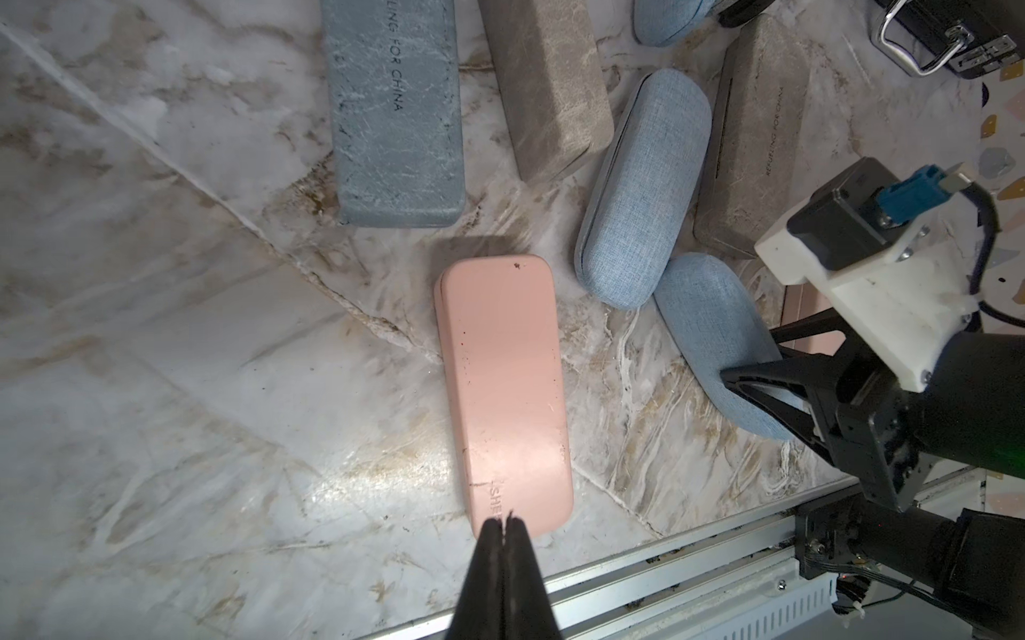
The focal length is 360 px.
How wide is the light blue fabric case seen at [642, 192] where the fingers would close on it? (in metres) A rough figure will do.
about 0.06 metres
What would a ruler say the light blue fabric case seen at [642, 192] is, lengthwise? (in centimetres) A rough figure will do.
about 15 centimetres
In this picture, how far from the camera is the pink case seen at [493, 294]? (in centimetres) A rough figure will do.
about 20 centimetres
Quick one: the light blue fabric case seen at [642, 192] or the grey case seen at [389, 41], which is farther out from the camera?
the light blue fabric case
